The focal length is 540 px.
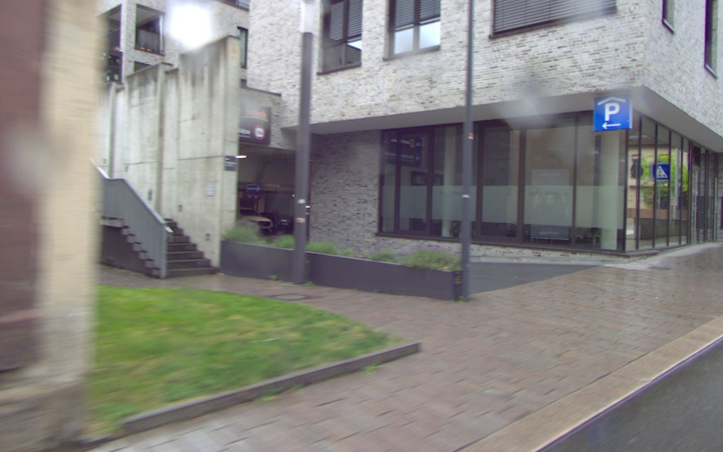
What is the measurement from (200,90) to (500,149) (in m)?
14.2

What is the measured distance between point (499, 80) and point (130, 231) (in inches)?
370

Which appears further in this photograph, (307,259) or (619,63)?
(619,63)

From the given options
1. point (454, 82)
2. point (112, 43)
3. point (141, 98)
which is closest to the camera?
point (112, 43)

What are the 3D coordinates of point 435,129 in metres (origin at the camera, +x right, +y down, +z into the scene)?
(2.26, -2.91, 16.89)

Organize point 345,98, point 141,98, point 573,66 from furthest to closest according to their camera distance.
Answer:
point 345,98 → point 141,98 → point 573,66

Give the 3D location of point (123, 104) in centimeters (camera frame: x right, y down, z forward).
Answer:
(-754, -367, 1620)

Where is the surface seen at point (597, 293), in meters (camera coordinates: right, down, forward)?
(3.67, 1.00, 8.90)

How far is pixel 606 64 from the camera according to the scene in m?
11.5

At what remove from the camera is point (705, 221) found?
64.9ft

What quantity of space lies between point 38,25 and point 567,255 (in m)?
13.4

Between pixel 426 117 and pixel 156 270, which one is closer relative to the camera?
pixel 156 270

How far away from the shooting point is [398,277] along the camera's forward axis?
27.5ft

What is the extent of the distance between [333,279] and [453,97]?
6703mm

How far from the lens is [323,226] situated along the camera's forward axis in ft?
65.3

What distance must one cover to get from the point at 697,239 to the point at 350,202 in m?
11.5

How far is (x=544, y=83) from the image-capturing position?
12.4 meters

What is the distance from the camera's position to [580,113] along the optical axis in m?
14.1

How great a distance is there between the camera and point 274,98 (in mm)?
18053

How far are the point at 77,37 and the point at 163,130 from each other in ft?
39.6

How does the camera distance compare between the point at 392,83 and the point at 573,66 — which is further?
the point at 392,83

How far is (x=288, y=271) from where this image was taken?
403 inches

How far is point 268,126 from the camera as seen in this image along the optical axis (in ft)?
58.0
